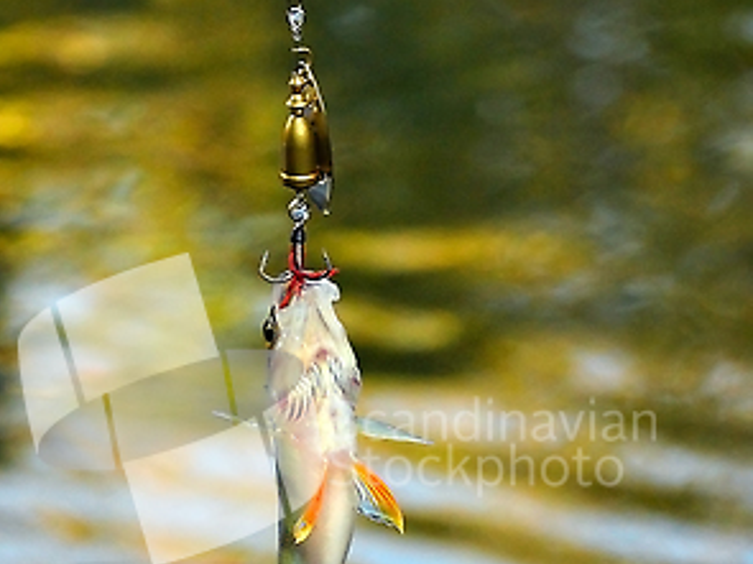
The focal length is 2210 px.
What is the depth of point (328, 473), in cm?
47.3
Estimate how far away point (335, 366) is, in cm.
46.3
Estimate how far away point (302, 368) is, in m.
0.46
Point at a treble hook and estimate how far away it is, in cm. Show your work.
Position in the image: (297, 266)
Opposite edges: (279, 307), (305, 220)
Span in pixels = sqrt((305 - 279)**2 + (307 - 220)**2) = 91 px
Actual span ~ 1.9 cm
Distance = focal length * actual span / span in pixels = 2210 * 1.9 / 91 = 46.1 cm
